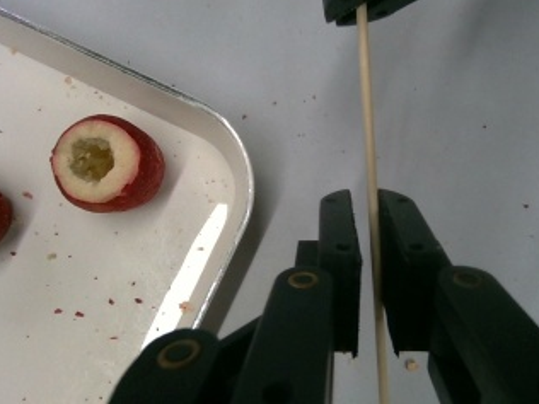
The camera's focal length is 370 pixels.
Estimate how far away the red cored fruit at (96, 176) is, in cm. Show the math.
Real size ≈ 2.9 cm
Endpoints: (71, 202), (142, 131)
Size in pixels = √((142 − 71)² + (202 − 131)²) = 100 px
Depth = focal length × real size / size in pixels = 370 × 2.9 / 100 = 10.7 cm
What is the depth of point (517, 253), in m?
0.134
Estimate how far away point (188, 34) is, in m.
0.136
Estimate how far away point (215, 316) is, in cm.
12.9
